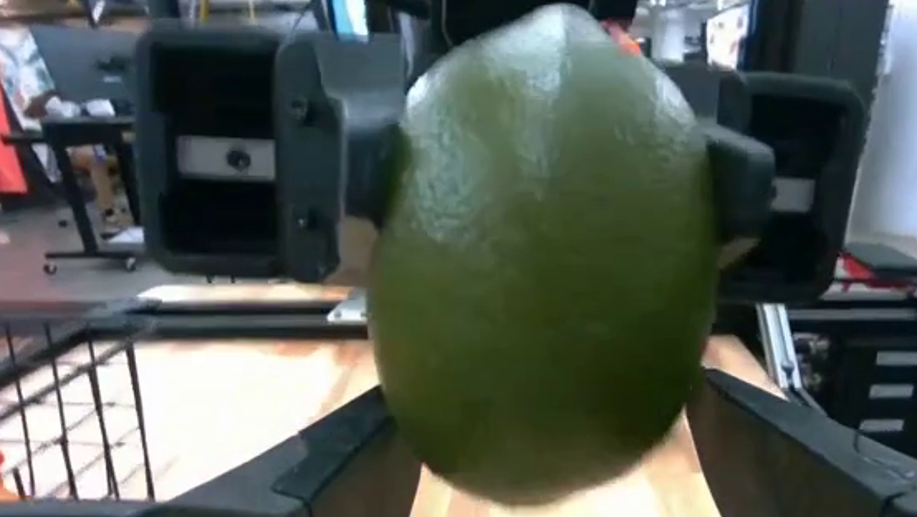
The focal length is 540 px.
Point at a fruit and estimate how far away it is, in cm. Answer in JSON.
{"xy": [542, 295], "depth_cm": 6.9}
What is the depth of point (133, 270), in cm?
343.9
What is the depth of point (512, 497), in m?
0.08
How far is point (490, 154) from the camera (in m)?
0.07
